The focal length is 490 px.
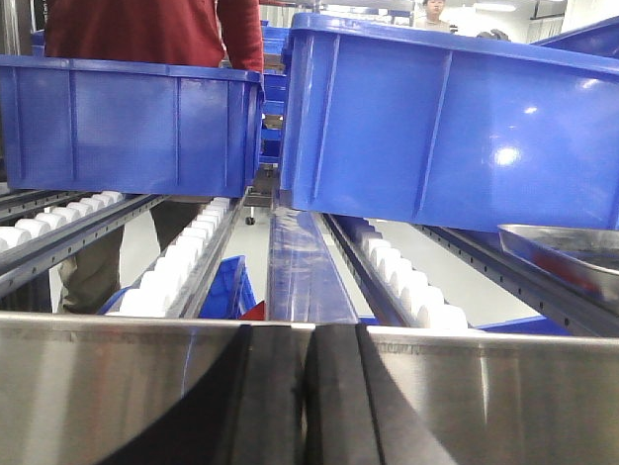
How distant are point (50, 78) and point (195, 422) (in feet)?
2.244

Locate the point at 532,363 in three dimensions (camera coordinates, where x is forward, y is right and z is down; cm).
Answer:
(17.7, 7.8, 4.6)

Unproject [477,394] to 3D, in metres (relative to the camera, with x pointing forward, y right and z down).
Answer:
(0.173, 0.057, 0.055)

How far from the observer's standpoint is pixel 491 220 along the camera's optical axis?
0.502 m

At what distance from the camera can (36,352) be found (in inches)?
6.64

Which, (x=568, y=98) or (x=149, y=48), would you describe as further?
(x=149, y=48)

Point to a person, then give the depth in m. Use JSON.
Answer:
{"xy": [150, 26], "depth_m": 0.865}

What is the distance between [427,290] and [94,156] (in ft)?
1.710

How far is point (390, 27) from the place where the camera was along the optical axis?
426 millimetres

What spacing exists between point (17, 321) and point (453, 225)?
1.365 ft

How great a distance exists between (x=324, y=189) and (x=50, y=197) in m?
0.431

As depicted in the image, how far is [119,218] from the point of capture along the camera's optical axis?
0.622 metres

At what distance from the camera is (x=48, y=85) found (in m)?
0.633

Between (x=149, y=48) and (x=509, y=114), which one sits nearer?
(x=509, y=114)

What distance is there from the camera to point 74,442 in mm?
166

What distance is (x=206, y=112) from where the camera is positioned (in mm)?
668

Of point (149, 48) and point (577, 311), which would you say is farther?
point (149, 48)

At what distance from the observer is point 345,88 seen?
1.454 ft
